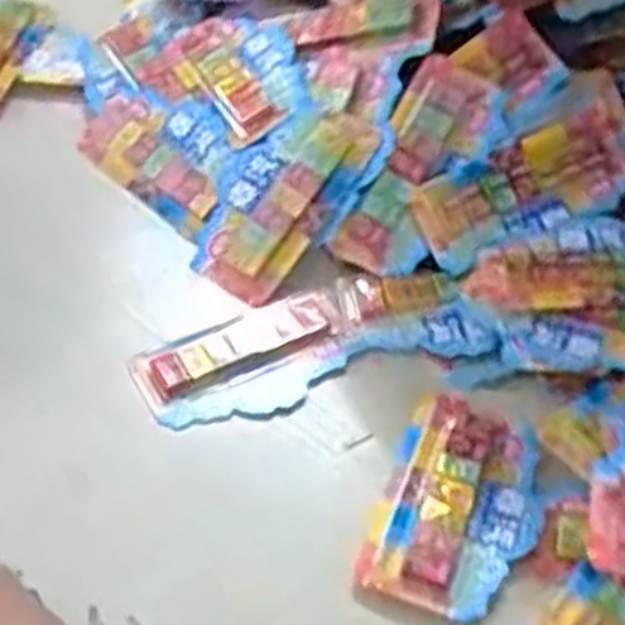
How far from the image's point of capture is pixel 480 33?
71.9cm

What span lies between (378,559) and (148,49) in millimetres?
464

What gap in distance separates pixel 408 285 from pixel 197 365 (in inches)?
6.06

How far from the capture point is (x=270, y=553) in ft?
1.797

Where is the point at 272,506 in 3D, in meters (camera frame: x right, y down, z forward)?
(-0.023, 0.114, 0.568)

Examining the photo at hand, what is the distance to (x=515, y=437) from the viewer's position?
608 mm

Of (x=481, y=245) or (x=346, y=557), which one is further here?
(x=481, y=245)

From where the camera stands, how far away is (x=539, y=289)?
64.6 centimetres

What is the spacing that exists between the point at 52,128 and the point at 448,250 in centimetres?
32.0

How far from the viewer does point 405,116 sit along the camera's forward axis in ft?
2.298

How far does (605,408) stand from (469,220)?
0.158 m

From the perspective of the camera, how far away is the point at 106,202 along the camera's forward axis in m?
0.730

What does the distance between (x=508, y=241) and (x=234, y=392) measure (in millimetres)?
208

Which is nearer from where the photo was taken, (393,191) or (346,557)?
(346,557)

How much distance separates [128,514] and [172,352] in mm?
115

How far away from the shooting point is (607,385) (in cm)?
61.9

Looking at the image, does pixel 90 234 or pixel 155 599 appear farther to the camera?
pixel 90 234

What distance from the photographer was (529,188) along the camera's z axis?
27.30 inches

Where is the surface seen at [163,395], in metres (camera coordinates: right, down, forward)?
(-0.094, 0.053, 0.616)

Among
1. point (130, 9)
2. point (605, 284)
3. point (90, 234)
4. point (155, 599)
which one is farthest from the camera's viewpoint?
point (130, 9)

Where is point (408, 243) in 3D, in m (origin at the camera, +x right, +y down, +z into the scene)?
(0.063, -0.043, 0.687)

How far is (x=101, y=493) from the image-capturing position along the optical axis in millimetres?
572

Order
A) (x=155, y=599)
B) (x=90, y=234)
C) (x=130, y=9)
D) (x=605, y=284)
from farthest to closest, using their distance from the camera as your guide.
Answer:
(x=130, y=9), (x=90, y=234), (x=605, y=284), (x=155, y=599)
